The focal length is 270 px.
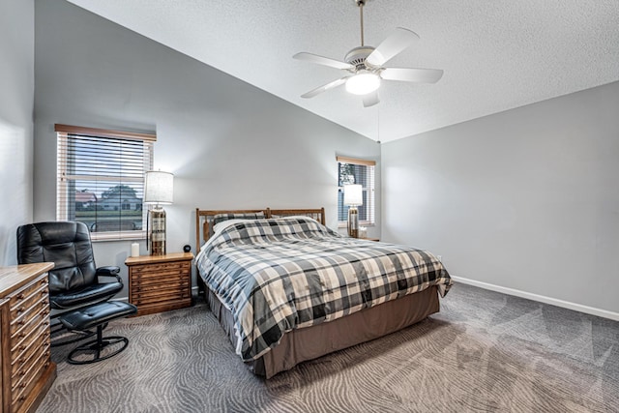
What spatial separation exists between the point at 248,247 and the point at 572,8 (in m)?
3.65

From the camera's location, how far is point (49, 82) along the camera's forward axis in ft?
9.95

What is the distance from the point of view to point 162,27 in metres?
3.30

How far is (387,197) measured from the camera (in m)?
5.65

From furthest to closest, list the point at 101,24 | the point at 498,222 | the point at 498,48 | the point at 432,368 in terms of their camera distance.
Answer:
the point at 498,222 → the point at 101,24 → the point at 498,48 → the point at 432,368

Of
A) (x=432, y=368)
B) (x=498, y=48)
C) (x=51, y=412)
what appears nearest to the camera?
(x=51, y=412)

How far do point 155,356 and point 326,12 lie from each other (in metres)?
3.45

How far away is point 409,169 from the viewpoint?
5.18 meters

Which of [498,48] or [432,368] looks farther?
[498,48]

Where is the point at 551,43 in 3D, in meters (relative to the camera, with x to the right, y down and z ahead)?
(2.29, -1.54, 2.59)

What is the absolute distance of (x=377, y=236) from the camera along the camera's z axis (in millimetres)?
5742

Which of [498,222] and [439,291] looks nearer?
[439,291]

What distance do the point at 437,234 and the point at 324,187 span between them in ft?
7.00

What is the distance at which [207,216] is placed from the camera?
3898 mm

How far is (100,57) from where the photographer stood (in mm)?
3273

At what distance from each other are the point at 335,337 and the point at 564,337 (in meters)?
2.24

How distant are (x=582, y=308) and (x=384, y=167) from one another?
3607mm

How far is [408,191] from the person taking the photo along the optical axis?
521 centimetres

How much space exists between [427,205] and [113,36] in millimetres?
5174

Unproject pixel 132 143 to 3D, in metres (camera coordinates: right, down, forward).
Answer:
(-2.24, -0.80, 3.48)

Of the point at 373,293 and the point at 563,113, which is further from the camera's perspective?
the point at 563,113

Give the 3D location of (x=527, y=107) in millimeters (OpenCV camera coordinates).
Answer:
(2884, -1305, 3627)

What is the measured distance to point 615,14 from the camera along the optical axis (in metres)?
2.21
